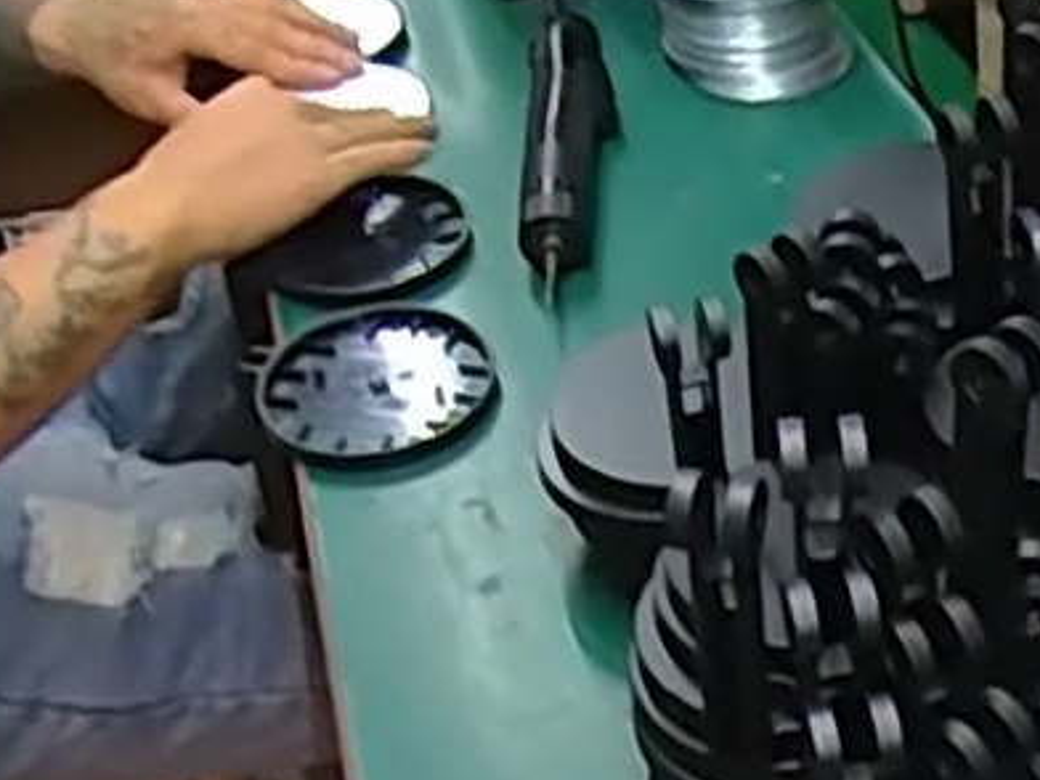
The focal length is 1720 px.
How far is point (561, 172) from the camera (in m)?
0.882
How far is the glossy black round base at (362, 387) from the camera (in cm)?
76.2
